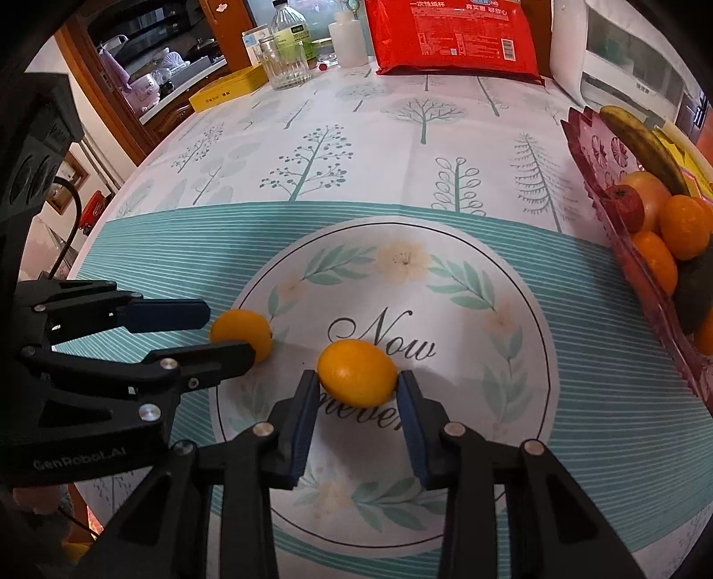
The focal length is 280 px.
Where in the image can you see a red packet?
(454, 35)

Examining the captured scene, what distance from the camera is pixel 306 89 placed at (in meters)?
0.331

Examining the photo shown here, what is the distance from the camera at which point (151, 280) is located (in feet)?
0.653

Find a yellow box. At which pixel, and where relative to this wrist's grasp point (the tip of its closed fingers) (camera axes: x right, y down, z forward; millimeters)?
(227, 91), offset (-275, -491, 260)

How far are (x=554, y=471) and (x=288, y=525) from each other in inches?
5.00

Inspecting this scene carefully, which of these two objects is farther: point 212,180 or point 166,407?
point 212,180

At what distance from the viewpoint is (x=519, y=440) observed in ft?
0.349

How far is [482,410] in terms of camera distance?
0.117 metres

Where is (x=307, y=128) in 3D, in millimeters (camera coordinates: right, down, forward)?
(-56, -200, 256)

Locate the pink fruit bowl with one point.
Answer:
[597,177]

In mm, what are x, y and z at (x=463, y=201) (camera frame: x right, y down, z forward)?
(76, -75, 174)

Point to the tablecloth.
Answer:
(401, 147)

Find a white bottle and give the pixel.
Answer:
[350, 40]

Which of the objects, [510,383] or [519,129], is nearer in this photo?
[510,383]

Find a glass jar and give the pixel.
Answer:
(282, 62)

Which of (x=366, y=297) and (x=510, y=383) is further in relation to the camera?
(x=366, y=297)

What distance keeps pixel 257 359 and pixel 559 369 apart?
0.545 ft

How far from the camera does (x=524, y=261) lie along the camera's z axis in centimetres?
14.7

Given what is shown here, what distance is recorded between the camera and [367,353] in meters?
0.114

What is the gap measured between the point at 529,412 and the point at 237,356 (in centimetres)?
14.7

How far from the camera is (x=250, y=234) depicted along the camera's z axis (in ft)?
0.638

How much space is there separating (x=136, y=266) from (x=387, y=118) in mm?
312

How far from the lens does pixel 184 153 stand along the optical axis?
0.315 m
